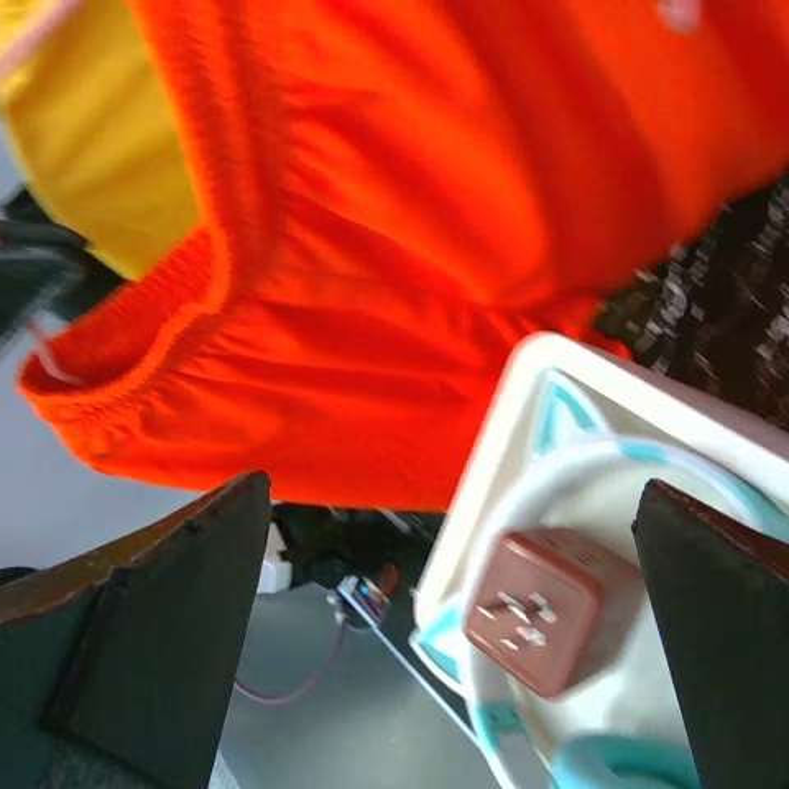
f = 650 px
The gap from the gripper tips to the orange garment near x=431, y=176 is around 8 in.
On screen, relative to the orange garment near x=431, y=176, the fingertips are lower.
